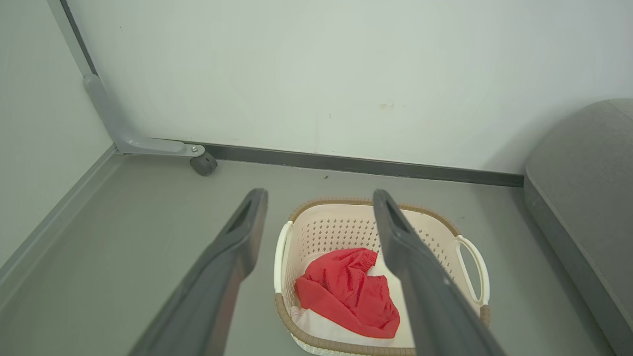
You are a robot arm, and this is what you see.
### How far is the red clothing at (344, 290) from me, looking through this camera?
Roughly 42.3 cm from the viewpoint.

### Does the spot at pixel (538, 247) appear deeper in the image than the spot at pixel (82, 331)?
yep

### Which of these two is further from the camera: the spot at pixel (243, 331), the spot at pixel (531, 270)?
The spot at pixel (531, 270) is deeper.

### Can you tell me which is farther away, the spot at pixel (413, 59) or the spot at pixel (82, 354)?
It's the spot at pixel (413, 59).

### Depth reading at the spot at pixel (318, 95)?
Its depth is about 59.9 cm.

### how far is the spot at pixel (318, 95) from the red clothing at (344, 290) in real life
approx 41.3 cm

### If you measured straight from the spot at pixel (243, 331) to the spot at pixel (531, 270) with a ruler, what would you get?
Approximately 62.1 cm.

